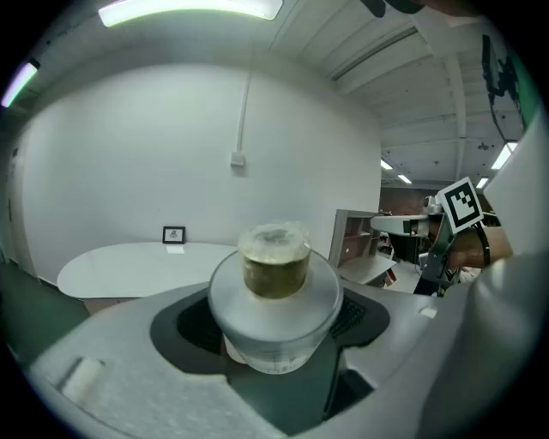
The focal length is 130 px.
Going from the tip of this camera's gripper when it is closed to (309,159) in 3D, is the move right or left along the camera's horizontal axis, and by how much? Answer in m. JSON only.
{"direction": "right", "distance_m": 0.296}

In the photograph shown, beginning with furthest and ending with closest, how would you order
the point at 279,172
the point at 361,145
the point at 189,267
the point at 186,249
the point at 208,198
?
1. the point at 361,145
2. the point at 279,172
3. the point at 208,198
4. the point at 186,249
5. the point at 189,267

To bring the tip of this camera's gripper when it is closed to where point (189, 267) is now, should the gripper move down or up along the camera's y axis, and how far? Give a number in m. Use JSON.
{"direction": "down", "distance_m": 0.189}

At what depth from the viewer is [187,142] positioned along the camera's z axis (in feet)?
2.284

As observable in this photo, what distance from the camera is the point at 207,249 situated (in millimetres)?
759

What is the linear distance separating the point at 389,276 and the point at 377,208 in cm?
100.6

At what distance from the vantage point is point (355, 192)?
139.7 cm

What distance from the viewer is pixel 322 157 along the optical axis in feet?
3.716

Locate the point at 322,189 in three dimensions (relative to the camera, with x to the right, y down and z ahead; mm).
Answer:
(459, -277, 1181)

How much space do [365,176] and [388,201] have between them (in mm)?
4183

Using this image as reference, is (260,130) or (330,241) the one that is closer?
(260,130)

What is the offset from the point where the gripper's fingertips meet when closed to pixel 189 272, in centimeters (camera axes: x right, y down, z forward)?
(-40.6, 19.9, 40.0)

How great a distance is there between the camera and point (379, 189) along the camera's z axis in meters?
1.652

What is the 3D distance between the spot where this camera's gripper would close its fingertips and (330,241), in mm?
1364

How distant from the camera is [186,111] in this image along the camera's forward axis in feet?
2.103

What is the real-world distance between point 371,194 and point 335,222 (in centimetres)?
86.5

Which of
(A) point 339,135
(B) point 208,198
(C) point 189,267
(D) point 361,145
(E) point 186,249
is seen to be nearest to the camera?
(C) point 189,267

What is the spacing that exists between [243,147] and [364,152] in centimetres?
157.2

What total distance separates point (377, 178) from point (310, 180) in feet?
4.320

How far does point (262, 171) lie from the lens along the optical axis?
0.933 m

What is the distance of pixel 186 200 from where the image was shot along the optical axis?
29.89 inches

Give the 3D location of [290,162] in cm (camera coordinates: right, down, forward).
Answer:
(12.6, -45.6, 100.9)

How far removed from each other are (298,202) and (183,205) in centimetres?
87.7

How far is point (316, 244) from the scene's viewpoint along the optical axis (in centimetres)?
124.0

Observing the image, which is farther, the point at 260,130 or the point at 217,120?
the point at 260,130

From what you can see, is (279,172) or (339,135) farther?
(339,135)

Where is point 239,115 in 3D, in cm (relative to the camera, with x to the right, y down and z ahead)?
(-26.1, -76.2, 79.2)
